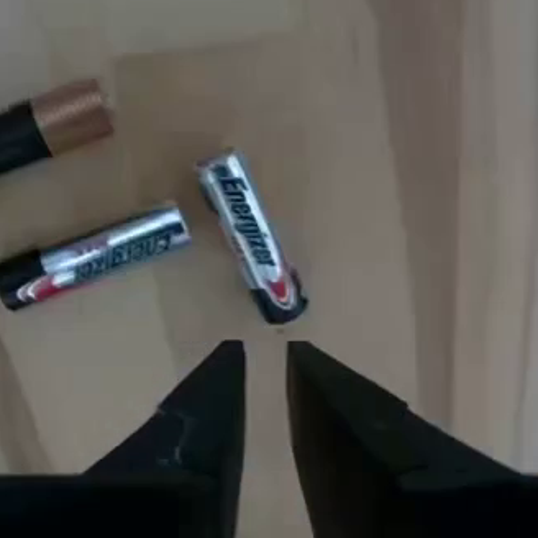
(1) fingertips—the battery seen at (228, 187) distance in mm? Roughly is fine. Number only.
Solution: 47
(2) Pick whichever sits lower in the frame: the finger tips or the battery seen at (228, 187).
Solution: the finger tips
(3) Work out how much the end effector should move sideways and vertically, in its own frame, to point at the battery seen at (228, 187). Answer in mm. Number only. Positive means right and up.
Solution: -6, 28
